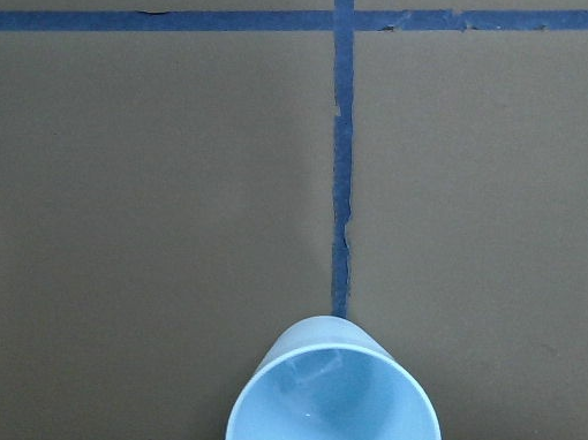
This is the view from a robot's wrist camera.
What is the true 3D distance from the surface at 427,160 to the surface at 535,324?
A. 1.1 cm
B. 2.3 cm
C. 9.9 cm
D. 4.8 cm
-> C.
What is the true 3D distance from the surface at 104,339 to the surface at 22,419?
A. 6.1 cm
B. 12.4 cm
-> A.
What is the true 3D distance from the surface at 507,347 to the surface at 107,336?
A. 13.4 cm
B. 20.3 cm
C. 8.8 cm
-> B.
